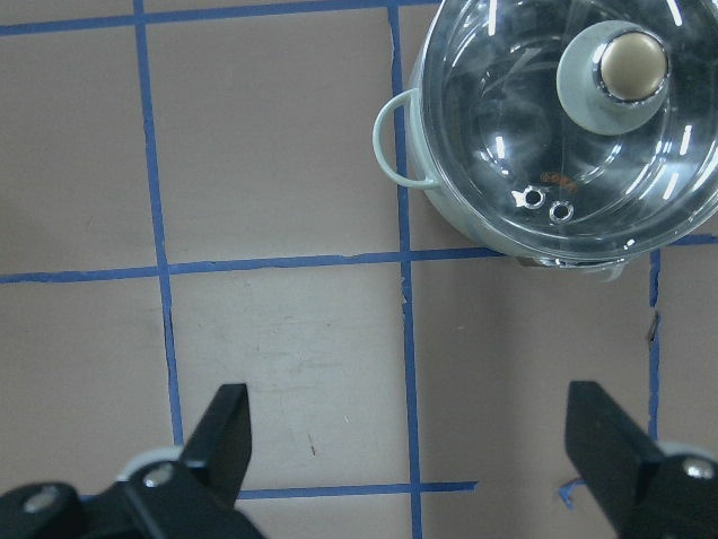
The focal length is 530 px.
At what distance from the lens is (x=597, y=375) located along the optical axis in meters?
0.521

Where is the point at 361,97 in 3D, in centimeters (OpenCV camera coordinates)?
(0.3, -16.3, 50.1)

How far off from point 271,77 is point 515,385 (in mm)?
383

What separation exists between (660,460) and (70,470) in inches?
23.68

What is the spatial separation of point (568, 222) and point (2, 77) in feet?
1.786

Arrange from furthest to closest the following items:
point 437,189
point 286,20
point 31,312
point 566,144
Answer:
point 31,312 → point 286,20 → point 566,144 → point 437,189

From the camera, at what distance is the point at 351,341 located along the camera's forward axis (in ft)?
1.731

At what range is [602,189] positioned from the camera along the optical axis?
0.455 metres

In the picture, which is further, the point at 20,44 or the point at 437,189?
the point at 20,44

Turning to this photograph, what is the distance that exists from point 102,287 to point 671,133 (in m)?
0.534

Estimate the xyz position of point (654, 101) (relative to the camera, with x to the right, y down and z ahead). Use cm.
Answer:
(17.7, -10.1, 31.2)

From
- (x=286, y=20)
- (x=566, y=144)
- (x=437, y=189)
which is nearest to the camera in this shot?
(x=437, y=189)

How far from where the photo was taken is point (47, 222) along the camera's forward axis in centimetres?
52.5

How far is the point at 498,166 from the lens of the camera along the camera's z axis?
46.2 cm

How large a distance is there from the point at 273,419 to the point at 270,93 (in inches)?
12.70

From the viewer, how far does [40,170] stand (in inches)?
20.48

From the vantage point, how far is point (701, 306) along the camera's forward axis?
0.509m

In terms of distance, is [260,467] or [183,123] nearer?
[183,123]

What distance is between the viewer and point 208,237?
20.48 inches

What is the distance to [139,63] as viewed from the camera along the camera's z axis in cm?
50.6

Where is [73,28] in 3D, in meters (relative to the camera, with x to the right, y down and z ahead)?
(-0.271, -0.229, 0.505)

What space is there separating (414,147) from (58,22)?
377 millimetres

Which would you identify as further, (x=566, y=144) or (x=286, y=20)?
(x=286, y=20)
